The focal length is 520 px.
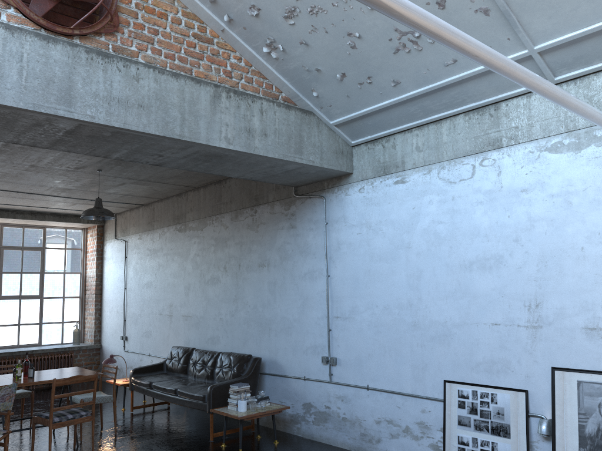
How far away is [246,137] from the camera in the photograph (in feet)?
18.2

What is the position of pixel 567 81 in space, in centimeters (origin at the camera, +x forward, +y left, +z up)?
(473, -241, 130)

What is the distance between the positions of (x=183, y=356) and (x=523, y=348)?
573cm

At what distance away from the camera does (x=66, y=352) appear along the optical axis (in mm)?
11962

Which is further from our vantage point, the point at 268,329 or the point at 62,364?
the point at 62,364

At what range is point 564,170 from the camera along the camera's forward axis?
4.69 m

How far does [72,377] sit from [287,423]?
2.90 metres

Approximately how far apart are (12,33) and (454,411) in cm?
528

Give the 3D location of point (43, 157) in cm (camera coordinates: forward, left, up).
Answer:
(728, 359, 96)

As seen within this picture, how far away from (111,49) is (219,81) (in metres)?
1.16

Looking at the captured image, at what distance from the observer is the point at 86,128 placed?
4.65 metres

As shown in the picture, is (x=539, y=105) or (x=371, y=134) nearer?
(x=539, y=105)

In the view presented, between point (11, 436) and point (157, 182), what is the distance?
174 inches

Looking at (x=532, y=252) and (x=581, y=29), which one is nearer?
(x=581, y=29)

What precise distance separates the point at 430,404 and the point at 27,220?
9956mm

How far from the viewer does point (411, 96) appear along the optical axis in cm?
551

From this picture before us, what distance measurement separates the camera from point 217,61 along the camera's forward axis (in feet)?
18.2

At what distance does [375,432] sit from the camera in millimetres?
6099

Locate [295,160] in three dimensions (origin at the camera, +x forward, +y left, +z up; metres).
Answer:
(6.00, 0.06, 0.75)

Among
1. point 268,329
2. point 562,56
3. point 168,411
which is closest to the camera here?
point 562,56

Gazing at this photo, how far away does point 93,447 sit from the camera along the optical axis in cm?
650

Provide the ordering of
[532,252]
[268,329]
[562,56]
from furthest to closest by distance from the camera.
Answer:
[268,329]
[532,252]
[562,56]

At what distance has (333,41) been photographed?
5.20 m
